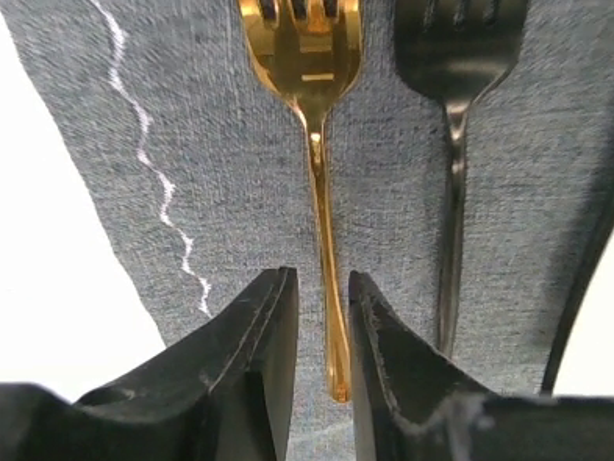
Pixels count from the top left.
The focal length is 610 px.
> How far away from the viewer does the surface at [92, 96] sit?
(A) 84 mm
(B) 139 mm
(B) 139 mm
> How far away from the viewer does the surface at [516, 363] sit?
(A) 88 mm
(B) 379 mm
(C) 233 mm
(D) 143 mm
(C) 233 mm
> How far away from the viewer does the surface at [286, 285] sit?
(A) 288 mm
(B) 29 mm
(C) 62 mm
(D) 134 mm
(D) 134 mm
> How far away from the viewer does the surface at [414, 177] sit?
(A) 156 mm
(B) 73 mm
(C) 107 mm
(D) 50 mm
(A) 156 mm
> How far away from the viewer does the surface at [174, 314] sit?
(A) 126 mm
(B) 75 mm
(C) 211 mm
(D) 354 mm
(C) 211 mm
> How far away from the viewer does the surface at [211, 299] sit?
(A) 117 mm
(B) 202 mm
(B) 202 mm
